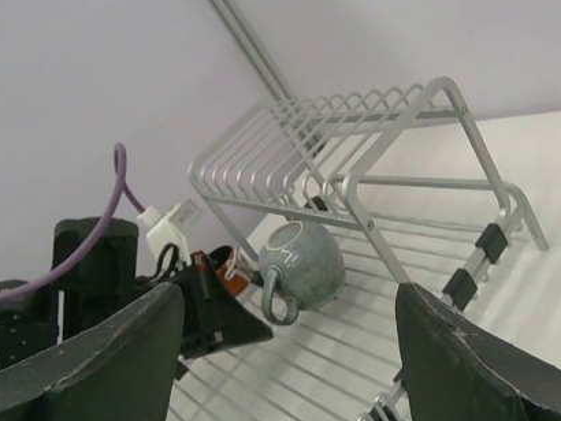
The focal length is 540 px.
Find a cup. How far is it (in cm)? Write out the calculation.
Position in the image: (303, 269)
Endpoints: (273, 232), (317, 306)
Span in the image = √((317 − 273)² + (306 − 232)²) = 86 px
True span ≈ 10.1 cm
Distance from the camera = focal length × true span / span in the image = 540 × 10.1 / 86 = 63.4 cm
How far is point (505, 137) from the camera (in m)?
0.77
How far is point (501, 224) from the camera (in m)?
0.52
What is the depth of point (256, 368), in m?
0.68
